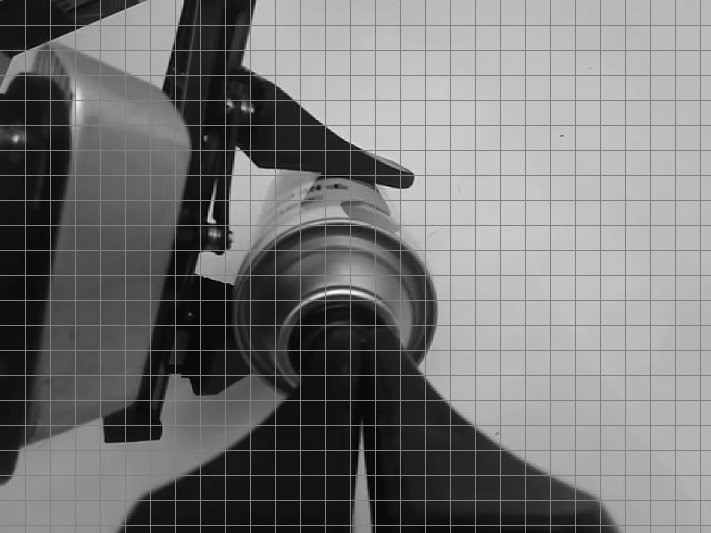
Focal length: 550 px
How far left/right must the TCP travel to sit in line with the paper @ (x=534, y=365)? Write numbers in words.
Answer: right: three inches
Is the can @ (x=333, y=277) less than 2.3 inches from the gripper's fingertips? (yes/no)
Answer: yes
